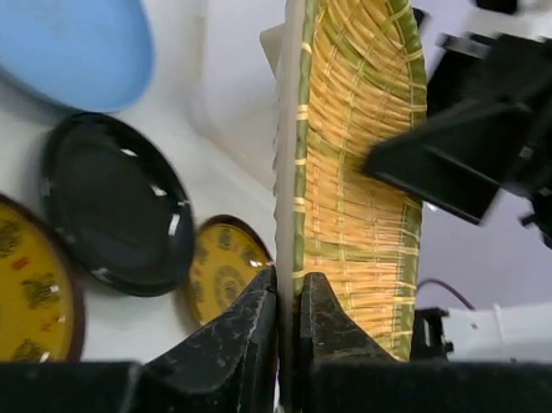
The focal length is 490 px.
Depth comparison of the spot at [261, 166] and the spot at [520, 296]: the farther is the spot at [520, 296].
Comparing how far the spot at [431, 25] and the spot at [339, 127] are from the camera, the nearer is the spot at [339, 127].
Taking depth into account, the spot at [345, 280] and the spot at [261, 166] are 37.5 cm apart.
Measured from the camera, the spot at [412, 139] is 23.2 cm away.
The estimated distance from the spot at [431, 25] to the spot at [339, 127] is 65.9 cm.
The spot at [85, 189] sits 37.3 cm from the camera.
